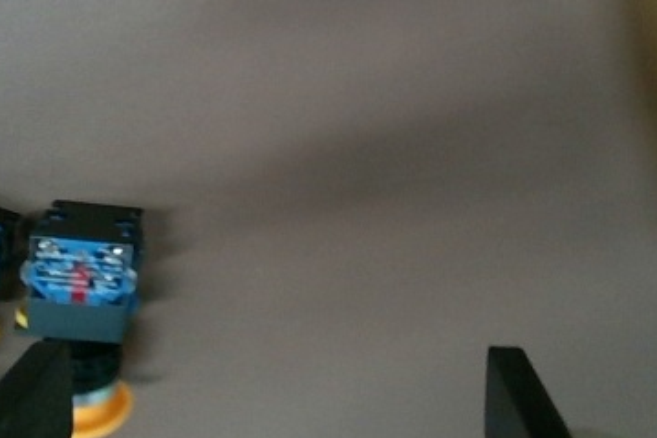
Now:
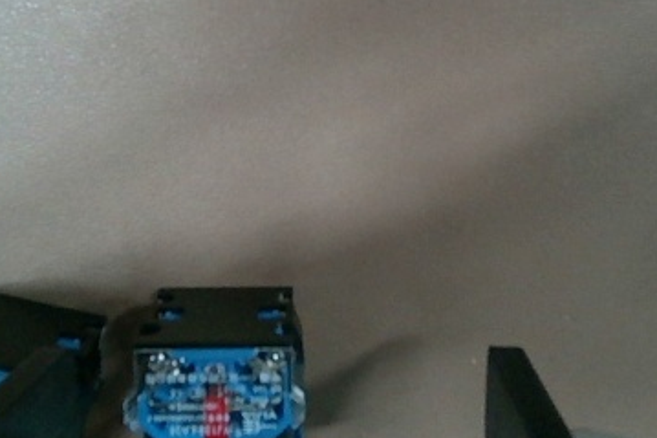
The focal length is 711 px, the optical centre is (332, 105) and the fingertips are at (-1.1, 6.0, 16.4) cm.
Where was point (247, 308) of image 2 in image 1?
[108, 219]
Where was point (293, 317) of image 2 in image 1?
[138, 227]
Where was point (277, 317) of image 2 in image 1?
[126, 226]
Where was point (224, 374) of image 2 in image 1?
[86, 256]
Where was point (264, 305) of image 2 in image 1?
[119, 218]
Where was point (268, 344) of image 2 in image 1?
[116, 241]
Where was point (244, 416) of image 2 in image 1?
[96, 283]
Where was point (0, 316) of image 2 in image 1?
out of view
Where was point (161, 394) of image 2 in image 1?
[45, 264]
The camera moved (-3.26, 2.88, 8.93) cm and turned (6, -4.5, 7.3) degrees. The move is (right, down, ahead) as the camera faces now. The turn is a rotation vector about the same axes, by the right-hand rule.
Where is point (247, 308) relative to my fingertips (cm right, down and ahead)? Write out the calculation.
Match in image 1: (108, 219)
Lens distortion: small
Corrected for the turn = (108, 219) rotated by (-6, 4.5, -7.3) degrees = (184, 318)
Parallax in x = 184 − 247 = -63 px
Pixels from centre = 184 − 332 = -148 px
Depth = (focal length × move right − pixels from centre × move ahead) / parallax = (711 × (-3.26) − (-148) × 8.93) / (-63) = (-2317.86 − (-1321.64)) / (-63) = -996.22 / (-63) = 15.8 cm
Right of the camera = (x − centre x) × depth / focal length = (247 − 332) × 15.8 / 711 = -1.9 cm
Down from the camera = (y − centre y) × depth / focal length = (308 − 105) × 15.8 / 711 = 4.5 cm
Offset = (right, down, depth) − fingertips = (-1.9, 4.5, 15.8) − (-1.1, 6.0, 16.4) = (-0.8, -1.5, -0.6) cm
Between the fingers? maybe
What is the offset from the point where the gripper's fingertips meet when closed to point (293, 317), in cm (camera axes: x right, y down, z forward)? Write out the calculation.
Match in image 1: (138, 227)
Lens distortion: small
Corrected for the turn = (138, 227) rotated by (-6, 4.5, -7.3) degrees = (214, 323)
Parallax in x = 214 − 293 = -79 px
Pixels from centre = 214 − 332 = -118 px
Depth = (focal length × move right − pixels from centre × move ahead) / parallax = (711 × (-3.26) − (-118) × 8.93) / (-79) = (-2317.86 − (-1053.74)) / (-79) = -1264.12 / (-79) = 16.0 cm
Right of the camera = (x − centre x) × depth / focal length = (293 − 332) × 16.0 / 711 = -0.9 cm
Down from the camera = (y − centre y) × depth / focal length = (317 − 105) × 16.0 / 711 = 4.8 cm
Offset = (right, down, depth) − fingertips = (-0.9, 4.8, 16.0) − (-1.1, 6.0, 16.4) = (0.2, -1.2, -0.4) cm
Between the fingers? maybe
